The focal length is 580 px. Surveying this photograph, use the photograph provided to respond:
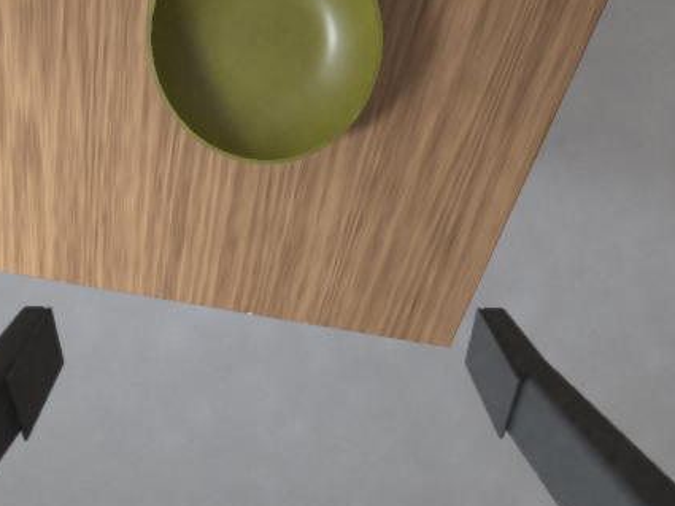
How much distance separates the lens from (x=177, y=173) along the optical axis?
1.347 ft

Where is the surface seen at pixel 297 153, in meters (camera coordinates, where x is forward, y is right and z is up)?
(0.379, -0.027, 0.064)

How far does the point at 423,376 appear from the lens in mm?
1431

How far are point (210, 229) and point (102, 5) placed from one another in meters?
0.162

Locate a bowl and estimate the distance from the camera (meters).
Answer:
(264, 38), 0.373 meters

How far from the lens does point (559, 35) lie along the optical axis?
39.7cm

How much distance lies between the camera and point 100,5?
1.173ft

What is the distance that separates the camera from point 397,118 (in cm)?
41.0

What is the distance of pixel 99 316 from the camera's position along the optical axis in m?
1.262

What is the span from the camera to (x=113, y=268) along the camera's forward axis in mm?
440

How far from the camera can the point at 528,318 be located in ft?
4.516

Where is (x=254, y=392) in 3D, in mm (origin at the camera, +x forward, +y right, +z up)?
(1406, -206, -348)
